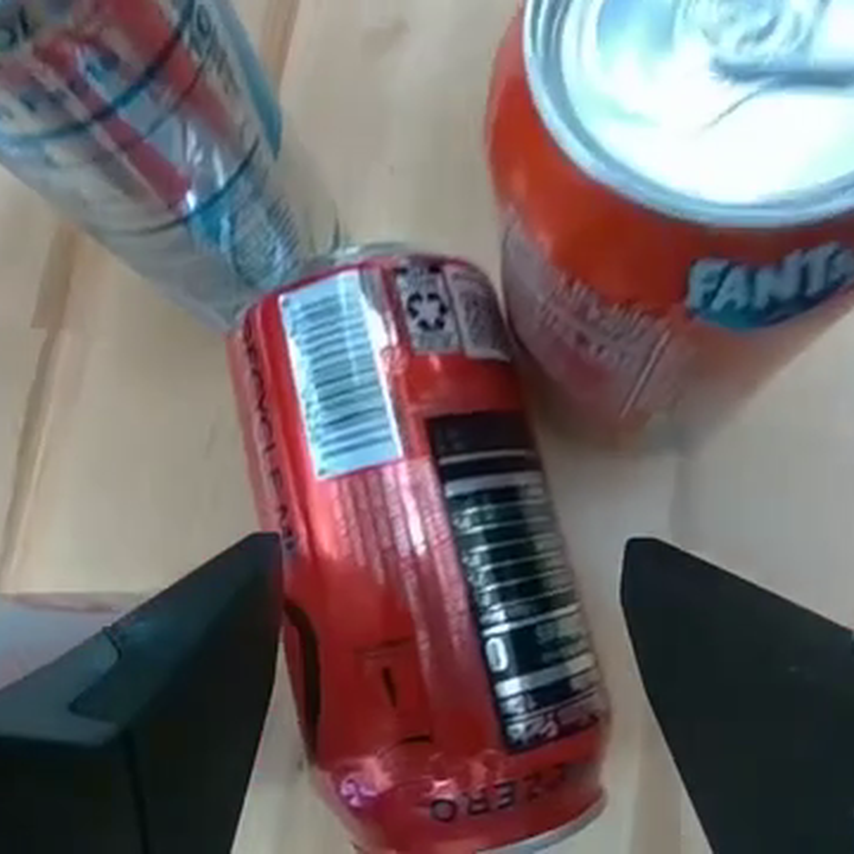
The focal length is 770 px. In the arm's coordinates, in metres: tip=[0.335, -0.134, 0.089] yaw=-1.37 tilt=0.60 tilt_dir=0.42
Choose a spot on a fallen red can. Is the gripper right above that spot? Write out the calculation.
Fallen red can: at (425, 534)
Going straight down, the gripper lands at: (466, 578)
Error right in the picture ≈ -0.006 m
Error up in the picture ≈ 0.008 m
Picture right, in the arm's axes = (cos(yaw), sin(yaw)) = (cos(-1.37), sin(-1.37)) = (0.199, -0.980)
Picture up, in the arm's axes = (-sin(yaw), cos(yaw)) = (0.980, 0.199)
Move = error right · picture right + error up · picture up = -0.006 · (0.199, -0.980) + 0.008 · (0.980, 0.199) = (0.007, 0.007) m
Goal = tip + move = (0.335, -0.134) + (0.007, 0.007) = (0.342, -0.127) m
Length of the move = √(0.007² + 0.007²) = 0.010 m
Lined up (within 0.02 m)? 0.010 < 0.02, so yes
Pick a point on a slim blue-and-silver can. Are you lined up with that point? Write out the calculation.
Slim blue-and-silver can: at (81, 119)
Going straight down, the gripper lands at: (466, 578)
Error right in the picture ≈ -0.055 m
Error up in the picture ≈ 0.069 m
Picture right, in the arm's axes = (cos(yaw), sin(yaw)) = (cos(-1.37), sin(-1.37)) = (0.199, -0.980)
Picture up, in the arm's axes = (-sin(yaw), cos(yaw)) = (0.980, 0.199)
Move = error right · picture right + error up · picture up = -0.055 · (0.199, -0.980) + 0.069 · (0.980, 0.199) = (0.057, 0.068) m
Goal = tip + move = (0.335, -0.134) + (0.057, 0.068) = (0.392, -0.066) m
Length of the move = √(0.057² + 0.068²) = 0.089 m
Lined up (within 0.02 m)? 0.089 ≥ 0.02, so no
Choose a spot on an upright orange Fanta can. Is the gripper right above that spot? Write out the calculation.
Upright orange Fanta can: at (734, 193)
Going straight down, the gripper lands at: (466, 578)
Error right in the picture ≈ 0.035 m
Error up in the picture ≈ 0.040 m
Picture right, in the arm's axes = (cos(yaw), sin(yaw)) = (cos(-1.37), sin(-1.37)) = (0.199, -0.980)
Picture up, in the arm's axes = (-sin(yaw), cos(yaw)) = (0.980, 0.199)
Move = error right · picture right + error up · picture up = 0.035 · (0.199, -0.980) + 0.040 · (0.980, 0.199) = (0.046, -0.026) m
Goal = tip + move = (0.335, -0.134) + (0.046, -0.026) = (0.381, -0.160) m
Length of the move = √(0.046² + (-0.026)²) = 0.053 m
Lined up (within 0.02 m)? 0.053 ≥ 0.02, so no
